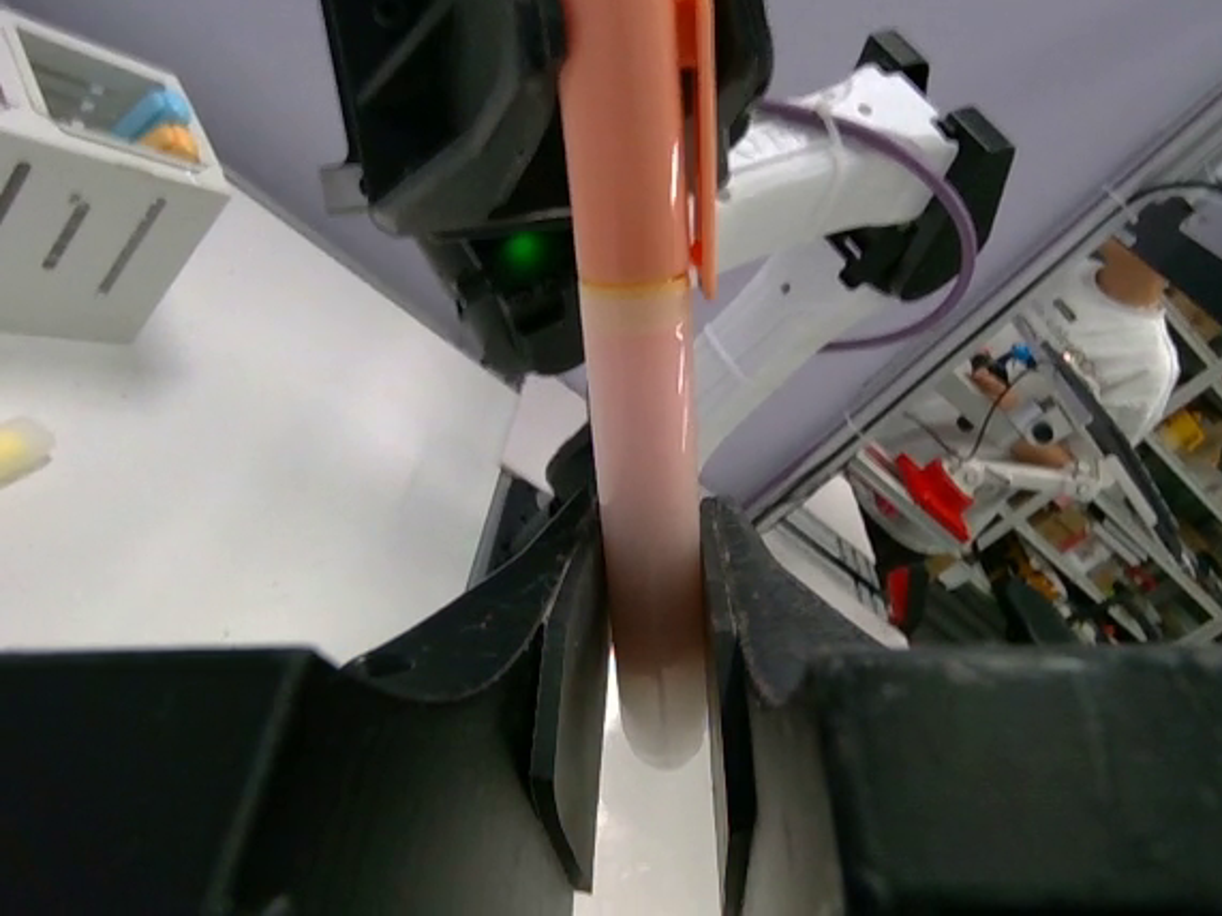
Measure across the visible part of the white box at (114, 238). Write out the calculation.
Physical size: about 16.2 cm
Endpoints: (114, 54), (114, 341)
Size in pixels = 341 - 54 = 287 px
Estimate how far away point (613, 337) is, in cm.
10.6
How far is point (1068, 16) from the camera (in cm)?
72.6
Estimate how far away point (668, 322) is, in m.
0.107
